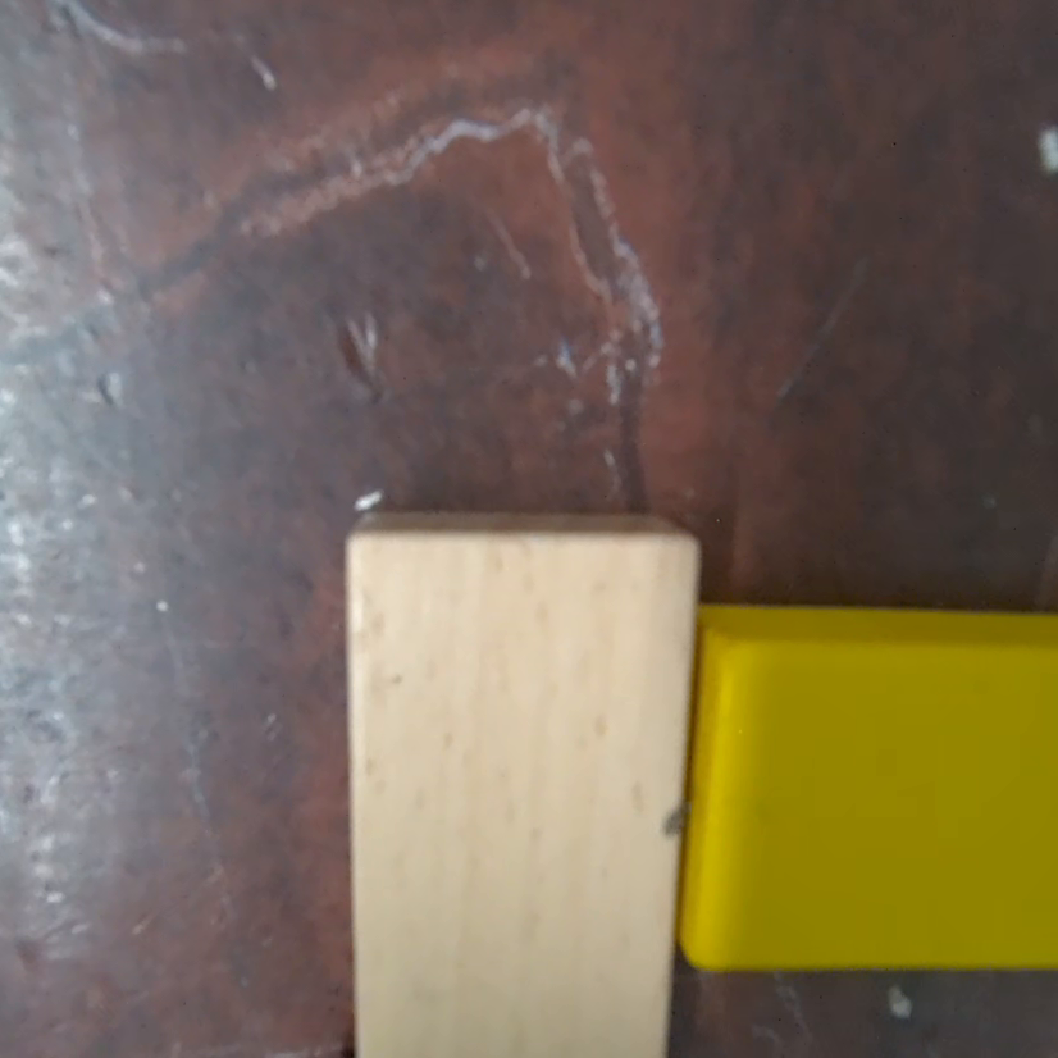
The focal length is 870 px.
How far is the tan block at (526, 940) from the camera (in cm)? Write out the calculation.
Real span ≈ 2.9 cm
Endpoints: (354, 940), (673, 940)
Span in pixels = 673 - 354 = 319 px
Distance from the camera = focal length · real span / span in pixels = 870 · 2.9 / 319 = 7.9 cm
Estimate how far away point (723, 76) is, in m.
0.08
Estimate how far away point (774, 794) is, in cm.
7.7
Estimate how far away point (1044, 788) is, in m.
0.08
